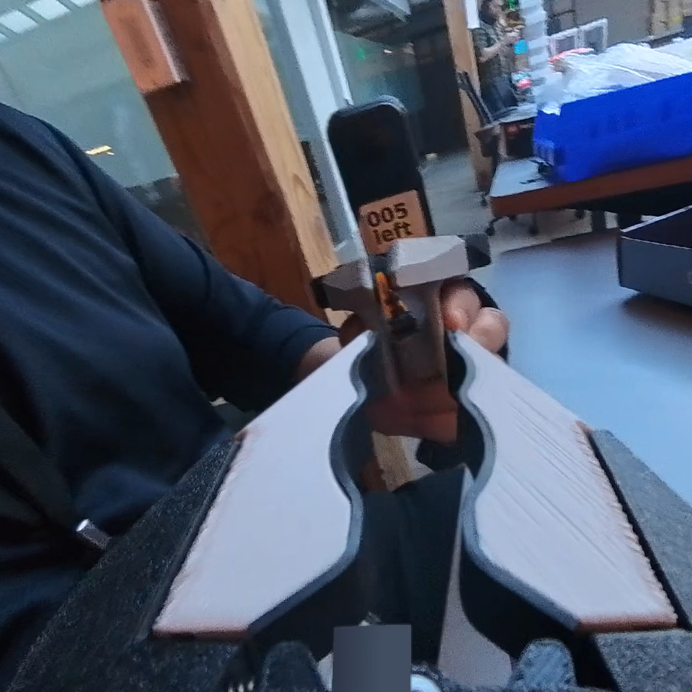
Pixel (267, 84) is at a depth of 0.952 m.
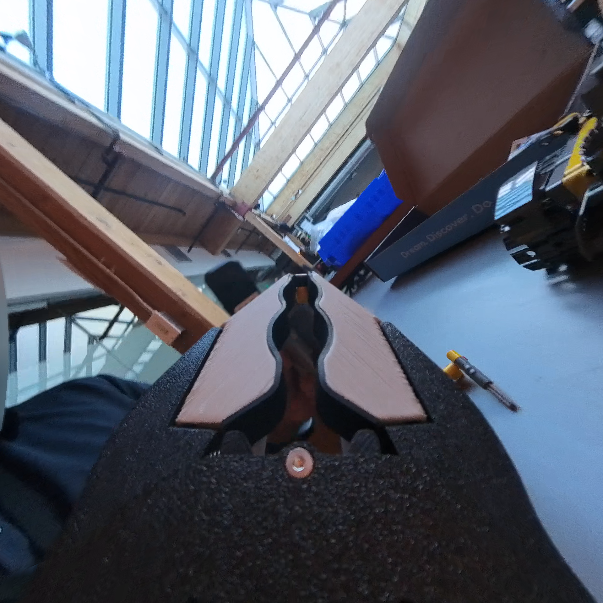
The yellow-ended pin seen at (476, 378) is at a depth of 0.159 m.
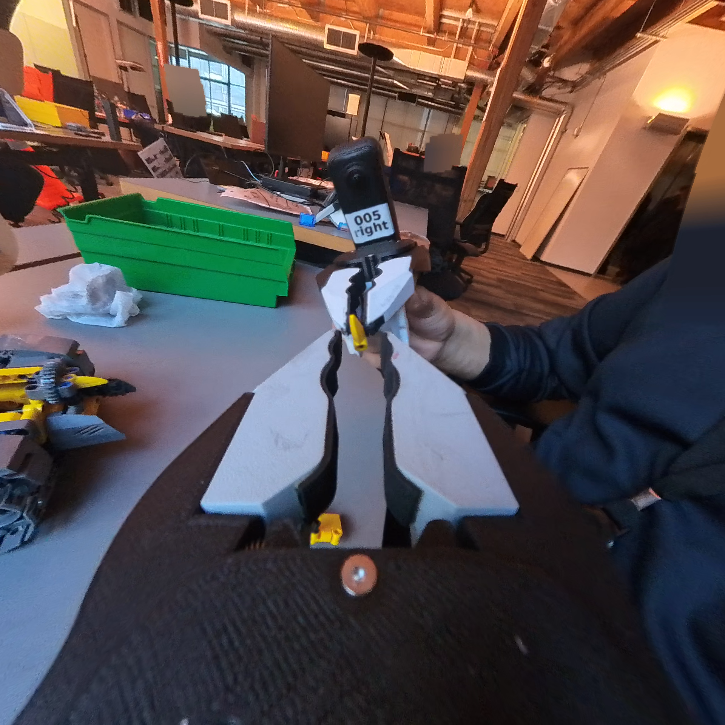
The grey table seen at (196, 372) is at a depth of 0.340 m.
